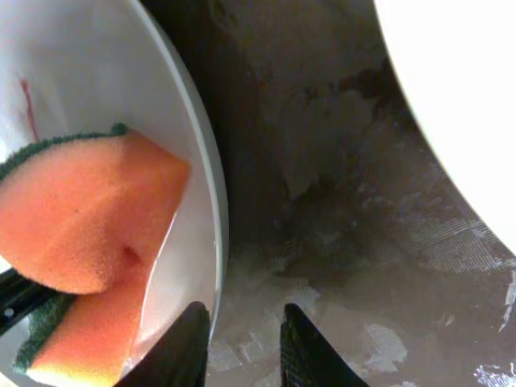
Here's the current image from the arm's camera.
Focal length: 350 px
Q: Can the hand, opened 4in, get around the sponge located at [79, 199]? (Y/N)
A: Y.
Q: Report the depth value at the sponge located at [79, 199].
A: ~9.7cm.
